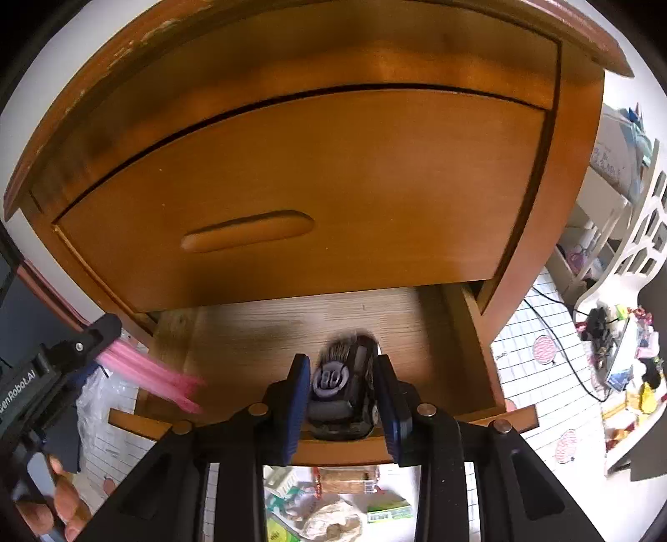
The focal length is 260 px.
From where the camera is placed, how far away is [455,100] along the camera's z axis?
0.087m

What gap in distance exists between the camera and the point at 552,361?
374mm

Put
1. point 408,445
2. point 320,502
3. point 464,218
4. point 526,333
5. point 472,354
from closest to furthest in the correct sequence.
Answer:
point 408,445 < point 464,218 < point 472,354 < point 320,502 < point 526,333

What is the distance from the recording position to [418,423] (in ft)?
0.249

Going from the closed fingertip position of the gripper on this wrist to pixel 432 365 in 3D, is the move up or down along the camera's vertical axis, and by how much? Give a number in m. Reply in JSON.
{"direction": "down", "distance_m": 0.042}

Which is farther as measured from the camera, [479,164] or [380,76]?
[479,164]

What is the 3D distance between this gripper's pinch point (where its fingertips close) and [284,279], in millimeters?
87

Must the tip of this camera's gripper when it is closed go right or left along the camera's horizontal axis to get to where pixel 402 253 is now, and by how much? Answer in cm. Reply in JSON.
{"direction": "right", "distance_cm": 4.3}

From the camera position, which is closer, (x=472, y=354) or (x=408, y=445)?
(x=408, y=445)

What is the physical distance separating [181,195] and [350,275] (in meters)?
0.128

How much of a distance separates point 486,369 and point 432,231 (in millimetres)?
126

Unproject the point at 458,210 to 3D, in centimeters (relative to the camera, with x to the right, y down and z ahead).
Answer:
(7.4, -5.1, 14.0)

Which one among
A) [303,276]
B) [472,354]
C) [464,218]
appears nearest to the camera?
[464,218]

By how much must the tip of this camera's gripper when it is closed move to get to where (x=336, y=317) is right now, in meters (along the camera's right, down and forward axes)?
(-0.003, -0.006, 0.182)

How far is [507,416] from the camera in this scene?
128mm

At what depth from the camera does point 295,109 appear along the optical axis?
94 millimetres

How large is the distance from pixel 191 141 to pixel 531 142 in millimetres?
185

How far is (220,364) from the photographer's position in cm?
28.6

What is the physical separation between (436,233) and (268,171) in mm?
109

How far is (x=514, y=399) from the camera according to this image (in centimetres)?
35.5

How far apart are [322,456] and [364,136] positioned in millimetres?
177

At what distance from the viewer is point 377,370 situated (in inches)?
4.22

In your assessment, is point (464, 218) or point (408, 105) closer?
point (408, 105)

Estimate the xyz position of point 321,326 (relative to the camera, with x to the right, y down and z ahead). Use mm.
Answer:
(-19, 40, 306)

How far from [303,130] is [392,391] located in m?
0.121

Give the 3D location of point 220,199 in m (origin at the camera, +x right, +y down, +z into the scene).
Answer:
(-0.068, -0.054, 0.132)

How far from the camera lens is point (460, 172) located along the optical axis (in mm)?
119
